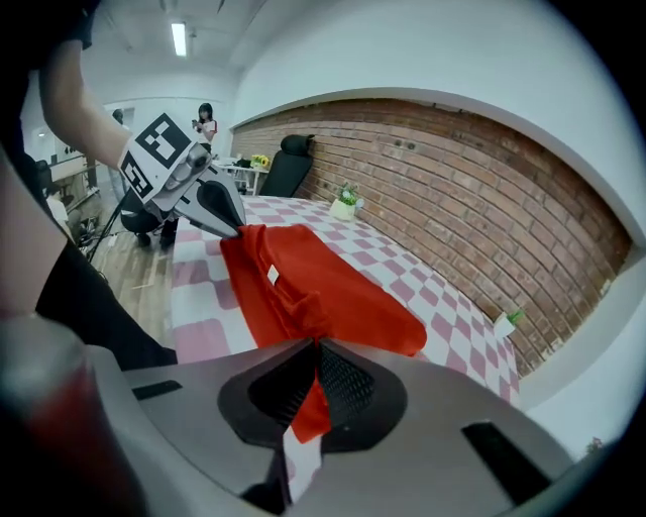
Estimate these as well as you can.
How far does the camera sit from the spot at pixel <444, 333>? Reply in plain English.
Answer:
It's about 281 millimeters away.
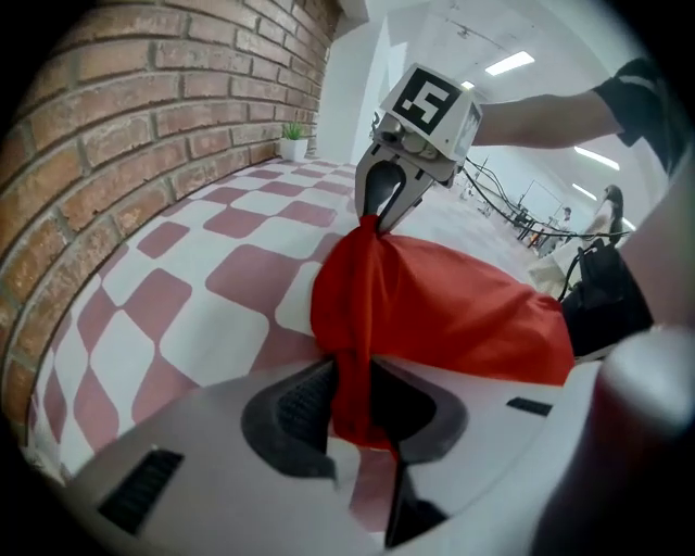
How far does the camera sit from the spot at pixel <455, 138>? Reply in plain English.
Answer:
It's about 102 millimeters away.
